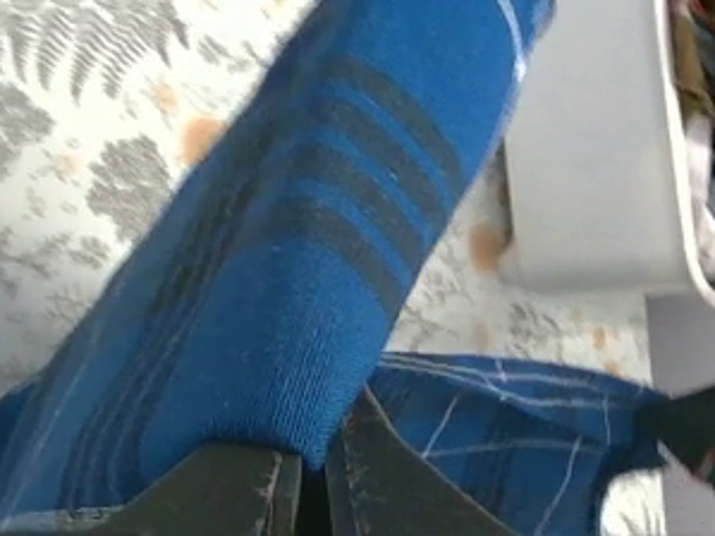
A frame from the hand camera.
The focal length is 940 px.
the spot at (558, 94) depth estimate - 680 millimeters
camera range to the spot at (505, 163) - 756 millimeters
depth at the spot at (651, 22) - 616 millimeters
the spot at (608, 183) observed depth - 649 millimeters
measured distance the spot at (388, 123) to the spot at (651, 22) - 533 millimeters
depth to the spot at (199, 72) - 549 millimeters
dist the spot at (505, 163) to the spot at (608, 183) - 122 millimeters
